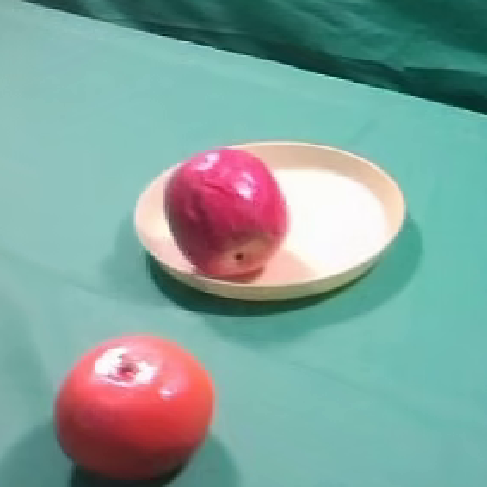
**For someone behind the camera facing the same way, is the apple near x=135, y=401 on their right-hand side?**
no

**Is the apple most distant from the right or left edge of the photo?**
right

